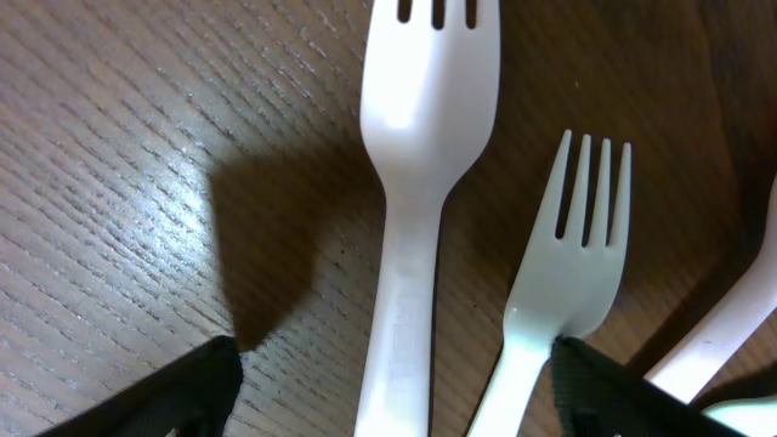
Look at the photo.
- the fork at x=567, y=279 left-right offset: 0.047m to the right
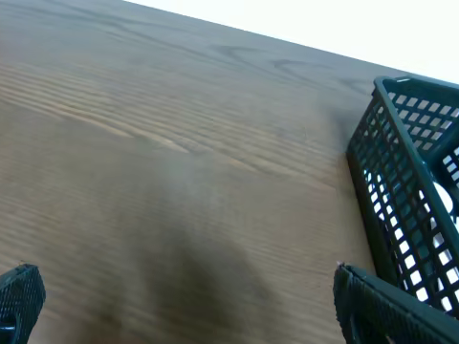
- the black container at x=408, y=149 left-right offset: 0.175m to the right
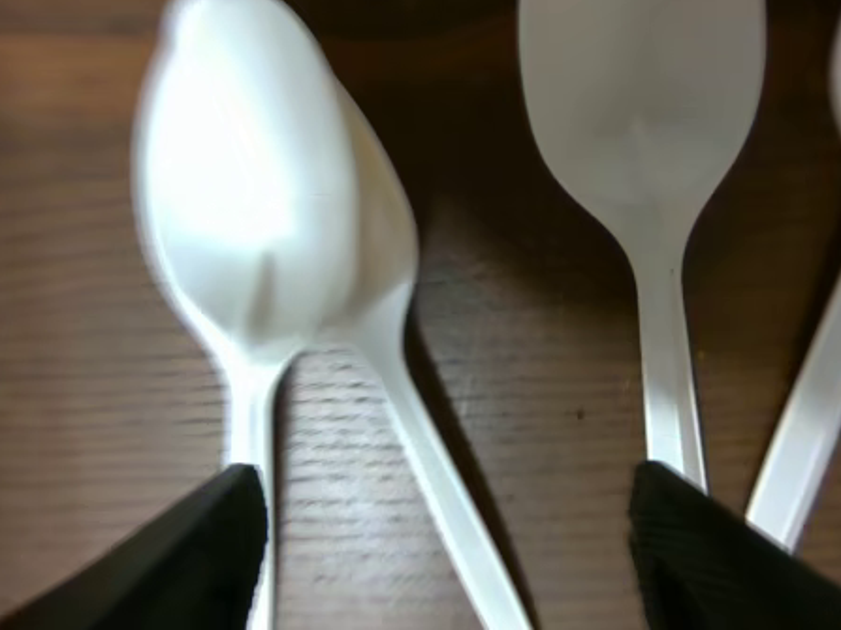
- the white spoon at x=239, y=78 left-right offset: 0.031m to the left
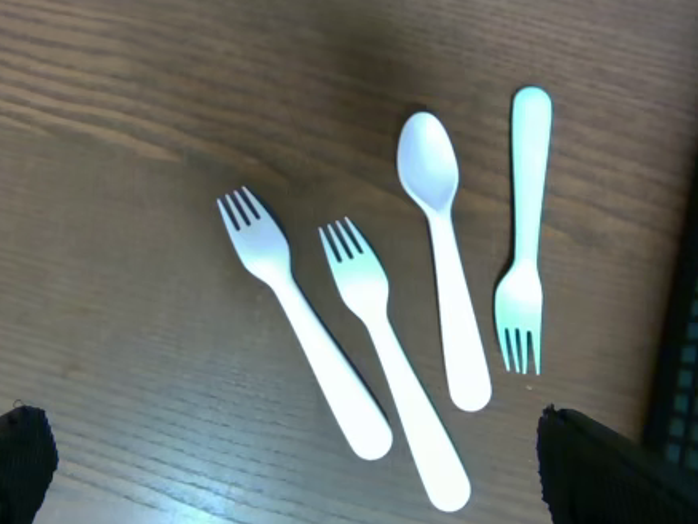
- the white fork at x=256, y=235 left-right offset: 0.017m to the left
